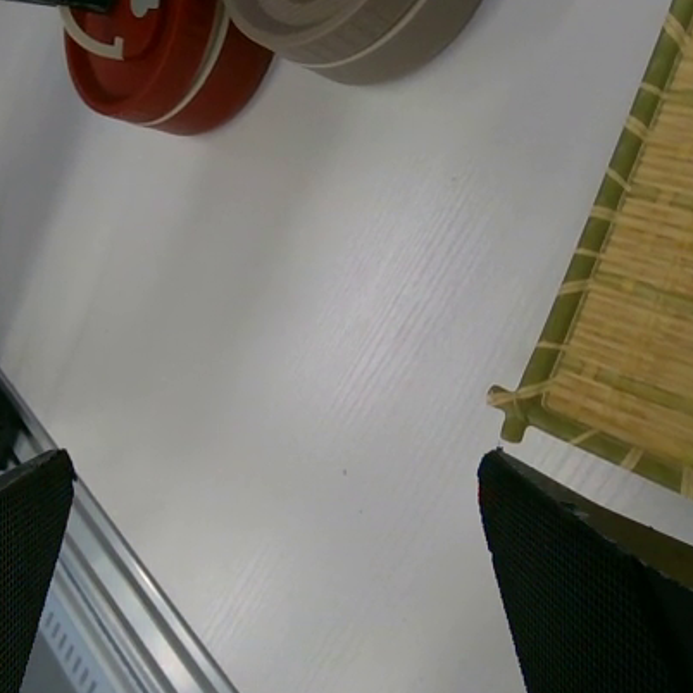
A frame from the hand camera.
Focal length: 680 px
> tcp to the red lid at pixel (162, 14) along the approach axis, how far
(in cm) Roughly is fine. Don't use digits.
twenty-seven centimetres
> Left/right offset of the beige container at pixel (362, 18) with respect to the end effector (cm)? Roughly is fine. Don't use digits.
right: three centimetres
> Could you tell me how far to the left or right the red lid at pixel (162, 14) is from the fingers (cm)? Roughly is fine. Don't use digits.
left: six centimetres
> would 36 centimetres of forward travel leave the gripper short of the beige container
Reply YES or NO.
NO
